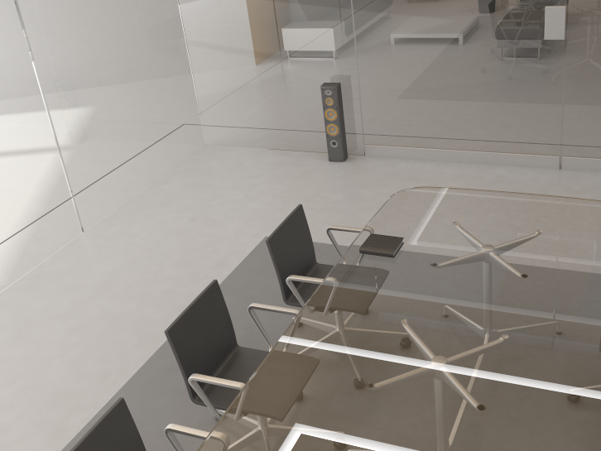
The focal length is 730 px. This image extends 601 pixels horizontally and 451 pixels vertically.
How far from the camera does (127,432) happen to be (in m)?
2.82

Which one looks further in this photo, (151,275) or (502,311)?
(151,275)

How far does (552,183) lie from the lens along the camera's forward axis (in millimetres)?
5713

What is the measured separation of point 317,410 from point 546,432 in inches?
32.0

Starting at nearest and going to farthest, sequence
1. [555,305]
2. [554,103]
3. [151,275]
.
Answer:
[555,305] → [151,275] → [554,103]

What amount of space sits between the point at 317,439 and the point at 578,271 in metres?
1.50

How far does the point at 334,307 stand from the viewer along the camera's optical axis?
3298mm

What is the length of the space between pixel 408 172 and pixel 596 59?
5.69 ft

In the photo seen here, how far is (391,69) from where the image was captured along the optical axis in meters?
6.14

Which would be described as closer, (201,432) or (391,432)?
(391,432)

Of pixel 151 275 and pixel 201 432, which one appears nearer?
pixel 201 432

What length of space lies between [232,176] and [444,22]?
89.5 inches

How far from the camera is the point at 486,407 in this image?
8.60ft

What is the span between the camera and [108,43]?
5965 mm

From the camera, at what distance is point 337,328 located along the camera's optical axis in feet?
10.4

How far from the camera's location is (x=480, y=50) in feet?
18.8

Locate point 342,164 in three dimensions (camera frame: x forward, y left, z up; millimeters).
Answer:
(6544, -375, 548)

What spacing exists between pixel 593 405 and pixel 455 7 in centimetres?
389

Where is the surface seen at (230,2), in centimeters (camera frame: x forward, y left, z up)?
(650, 62, 198)

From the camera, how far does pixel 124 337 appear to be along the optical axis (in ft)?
15.0

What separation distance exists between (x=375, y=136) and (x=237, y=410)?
4.11 metres

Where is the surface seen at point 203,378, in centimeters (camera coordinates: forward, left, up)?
(310, 40, -64)

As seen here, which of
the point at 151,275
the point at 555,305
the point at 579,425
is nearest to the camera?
the point at 579,425
